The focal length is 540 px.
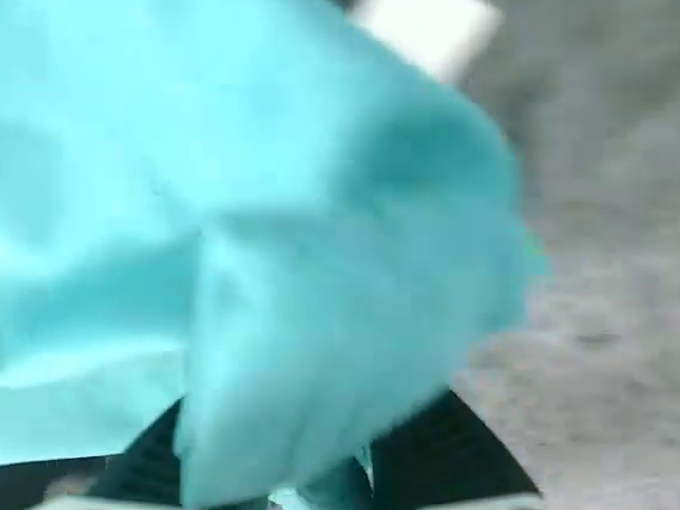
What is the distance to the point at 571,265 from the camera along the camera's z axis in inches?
5.04

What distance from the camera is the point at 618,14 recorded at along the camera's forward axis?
8.4 cm

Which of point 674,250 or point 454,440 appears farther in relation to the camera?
point 674,250

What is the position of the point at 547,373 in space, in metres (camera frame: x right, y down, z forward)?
(0.064, 0.036, 0.163)

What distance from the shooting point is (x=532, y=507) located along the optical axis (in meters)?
0.076

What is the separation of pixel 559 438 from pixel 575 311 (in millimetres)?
75

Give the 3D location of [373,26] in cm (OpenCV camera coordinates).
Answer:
(0.6, -3.8, 9.0)

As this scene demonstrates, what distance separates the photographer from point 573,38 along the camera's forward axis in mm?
88

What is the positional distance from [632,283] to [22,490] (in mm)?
282

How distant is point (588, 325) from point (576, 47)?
8.2 cm

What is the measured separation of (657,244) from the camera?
11.9cm

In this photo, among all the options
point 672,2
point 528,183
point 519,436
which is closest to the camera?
point 672,2

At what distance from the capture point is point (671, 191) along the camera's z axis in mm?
108

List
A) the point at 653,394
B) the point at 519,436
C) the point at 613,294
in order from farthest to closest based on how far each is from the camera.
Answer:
1. the point at 519,436
2. the point at 653,394
3. the point at 613,294

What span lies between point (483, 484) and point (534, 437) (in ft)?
0.406

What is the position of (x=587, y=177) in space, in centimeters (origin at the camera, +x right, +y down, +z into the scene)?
(5.1, -1.6, 10.8)

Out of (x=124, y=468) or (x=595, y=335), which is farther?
(x=595, y=335)

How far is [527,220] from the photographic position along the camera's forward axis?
0.392ft

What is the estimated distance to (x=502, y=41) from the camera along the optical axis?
9.0 centimetres

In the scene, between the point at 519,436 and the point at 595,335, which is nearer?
the point at 595,335

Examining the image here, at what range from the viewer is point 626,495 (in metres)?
0.217

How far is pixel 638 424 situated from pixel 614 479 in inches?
1.79

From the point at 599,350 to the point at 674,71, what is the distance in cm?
8.7
